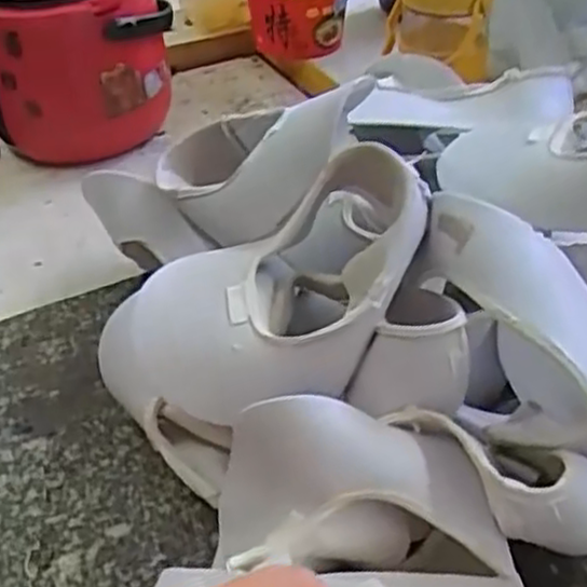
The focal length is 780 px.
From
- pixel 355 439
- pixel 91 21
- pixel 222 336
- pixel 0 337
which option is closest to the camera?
pixel 355 439

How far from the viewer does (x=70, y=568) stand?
0.402 m

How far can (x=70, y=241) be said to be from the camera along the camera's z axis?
638 mm

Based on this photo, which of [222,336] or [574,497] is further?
[222,336]

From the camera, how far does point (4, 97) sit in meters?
0.684

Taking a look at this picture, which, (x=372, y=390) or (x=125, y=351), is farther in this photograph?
(x=125, y=351)

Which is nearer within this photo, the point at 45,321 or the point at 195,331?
the point at 195,331

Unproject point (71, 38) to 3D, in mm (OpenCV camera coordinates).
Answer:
(-189, -217, 647)

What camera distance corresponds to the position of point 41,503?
17.00 inches

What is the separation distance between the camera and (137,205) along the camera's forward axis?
52.1 cm

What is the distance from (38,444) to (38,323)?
108mm

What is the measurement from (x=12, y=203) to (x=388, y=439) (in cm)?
46.9

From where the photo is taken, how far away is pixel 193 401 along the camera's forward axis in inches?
15.81

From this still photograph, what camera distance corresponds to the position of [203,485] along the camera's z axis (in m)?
0.418

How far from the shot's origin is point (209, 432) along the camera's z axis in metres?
0.441

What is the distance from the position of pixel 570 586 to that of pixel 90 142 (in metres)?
0.538

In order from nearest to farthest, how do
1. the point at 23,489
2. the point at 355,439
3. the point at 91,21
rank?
the point at 355,439, the point at 23,489, the point at 91,21

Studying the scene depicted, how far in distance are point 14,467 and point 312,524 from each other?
197 millimetres

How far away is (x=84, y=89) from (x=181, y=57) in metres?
0.215

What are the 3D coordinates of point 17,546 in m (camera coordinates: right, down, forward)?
(-0.145, 0.133, 0.412)

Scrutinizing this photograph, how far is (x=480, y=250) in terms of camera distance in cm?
37.1

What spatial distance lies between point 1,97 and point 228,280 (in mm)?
396

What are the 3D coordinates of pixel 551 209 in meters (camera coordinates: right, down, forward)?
(0.133, -0.044, 0.413)
